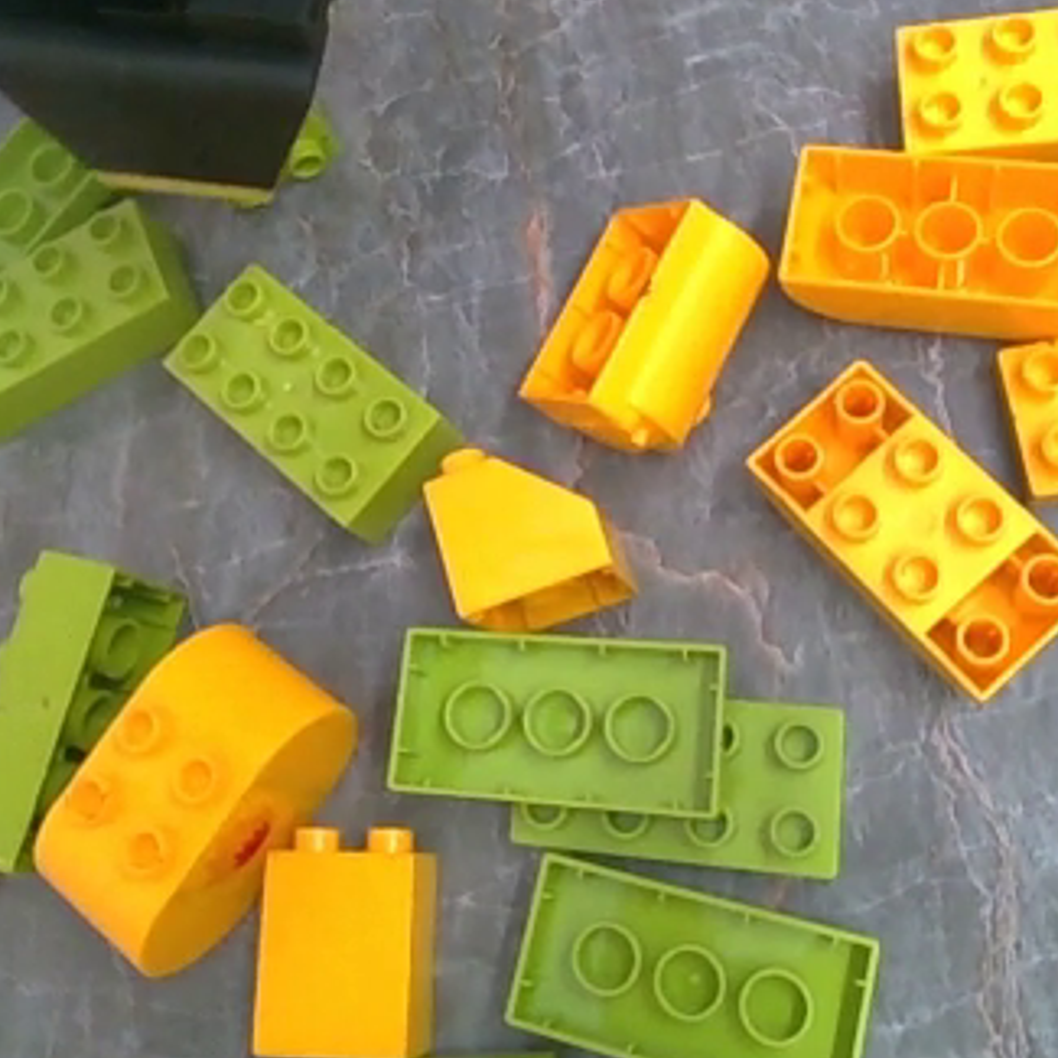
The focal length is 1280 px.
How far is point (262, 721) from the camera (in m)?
0.245
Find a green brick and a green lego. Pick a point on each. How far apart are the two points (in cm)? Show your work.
Green brick: pixel (730, 997), depth: about 23.3 cm
Green lego: pixel (525, 721), depth: about 24.6 cm
Offset across the image: about 6.1 cm
Depth offset = 24.6 - 23.3 = 1.3 cm
Straight-line distance = sqrt(offset across the image^2 + depth offset^2) = sqrt(6.1^2 + 1.3^2) = 6.2 cm
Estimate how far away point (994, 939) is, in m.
0.235
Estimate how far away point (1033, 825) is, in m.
0.240
